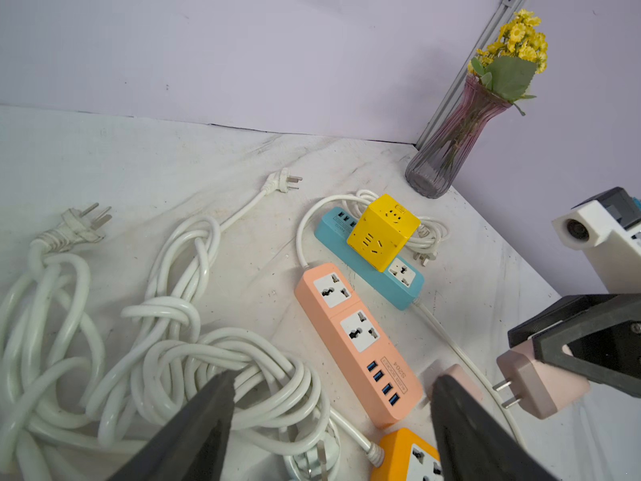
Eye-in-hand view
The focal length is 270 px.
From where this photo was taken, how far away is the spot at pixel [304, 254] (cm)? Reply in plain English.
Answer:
That's 35.7 centimetres.
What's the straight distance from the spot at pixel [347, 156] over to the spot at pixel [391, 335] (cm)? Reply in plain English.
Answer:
Looks like 38.0 centimetres.
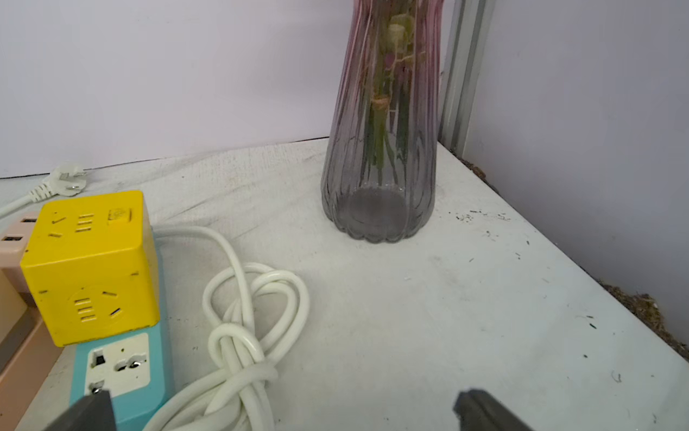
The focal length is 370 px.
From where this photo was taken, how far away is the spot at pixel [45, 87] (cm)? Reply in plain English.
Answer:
That's 35.2 centimetres.
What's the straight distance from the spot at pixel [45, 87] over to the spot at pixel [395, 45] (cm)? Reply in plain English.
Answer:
Looks like 37.8 centimetres.
